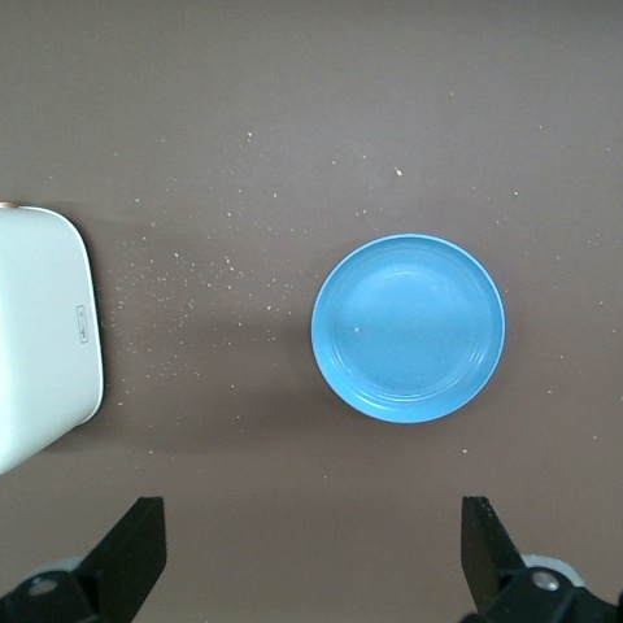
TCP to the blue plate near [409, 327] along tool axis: 37 cm
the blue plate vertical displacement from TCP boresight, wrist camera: Up by 2 cm
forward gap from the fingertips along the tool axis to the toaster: 24 cm
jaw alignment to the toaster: Left by 25 cm, up by 2 cm
